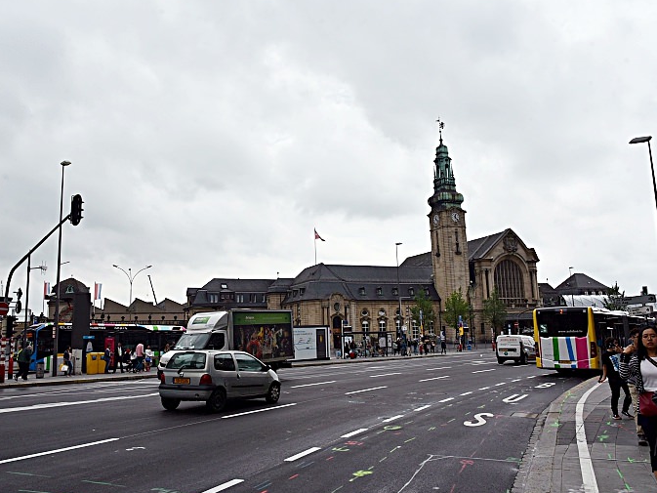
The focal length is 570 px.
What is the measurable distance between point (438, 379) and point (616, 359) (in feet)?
40.0

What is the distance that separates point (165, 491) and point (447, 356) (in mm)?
48875

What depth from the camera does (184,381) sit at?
45.4 ft

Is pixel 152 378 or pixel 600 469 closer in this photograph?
pixel 600 469

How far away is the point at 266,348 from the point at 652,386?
2415cm

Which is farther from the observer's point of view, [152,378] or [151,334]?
[151,334]

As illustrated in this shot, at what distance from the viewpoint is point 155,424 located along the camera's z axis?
11.9 metres

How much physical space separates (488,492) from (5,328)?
81.5ft

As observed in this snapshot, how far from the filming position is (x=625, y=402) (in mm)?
12279

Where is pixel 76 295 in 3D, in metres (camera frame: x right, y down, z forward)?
(-14.20, 2.76, 31.53)

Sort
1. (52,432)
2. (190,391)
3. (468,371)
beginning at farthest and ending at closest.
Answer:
(468,371)
(190,391)
(52,432)

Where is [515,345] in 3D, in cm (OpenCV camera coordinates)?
(1191, 629, 3678)

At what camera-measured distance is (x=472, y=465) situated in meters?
8.34

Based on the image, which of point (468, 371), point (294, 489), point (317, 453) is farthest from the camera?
point (468, 371)

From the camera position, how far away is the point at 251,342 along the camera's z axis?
2893cm

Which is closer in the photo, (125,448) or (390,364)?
(125,448)

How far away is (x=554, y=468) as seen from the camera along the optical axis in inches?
309

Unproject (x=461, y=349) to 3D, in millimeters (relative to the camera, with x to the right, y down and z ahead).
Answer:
(16171, 12542, 70244)

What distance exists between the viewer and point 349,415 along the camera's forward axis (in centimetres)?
1328

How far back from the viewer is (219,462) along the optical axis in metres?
8.18

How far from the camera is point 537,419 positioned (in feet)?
42.8

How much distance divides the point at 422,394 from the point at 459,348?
170 ft

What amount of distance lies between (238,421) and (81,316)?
22323 mm
